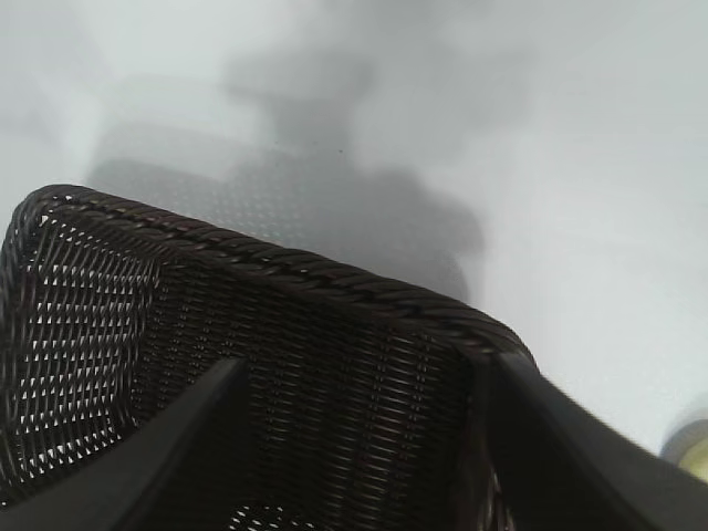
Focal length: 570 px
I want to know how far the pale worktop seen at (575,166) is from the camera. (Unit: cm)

~31.0 cm.

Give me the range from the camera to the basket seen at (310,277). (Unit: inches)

~9.1 in.

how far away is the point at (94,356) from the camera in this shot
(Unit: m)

~0.352 m.

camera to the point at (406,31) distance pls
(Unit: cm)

~34.5 cm.

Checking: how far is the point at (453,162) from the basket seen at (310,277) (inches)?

~5.4 in.

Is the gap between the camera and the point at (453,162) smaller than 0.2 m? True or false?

False.

